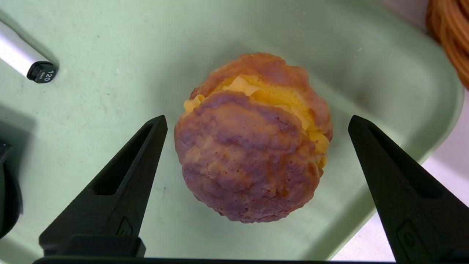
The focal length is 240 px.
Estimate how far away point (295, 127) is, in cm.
8.1
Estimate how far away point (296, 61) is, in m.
0.125
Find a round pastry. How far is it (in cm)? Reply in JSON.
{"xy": [253, 129], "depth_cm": 7.8}
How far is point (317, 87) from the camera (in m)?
0.127
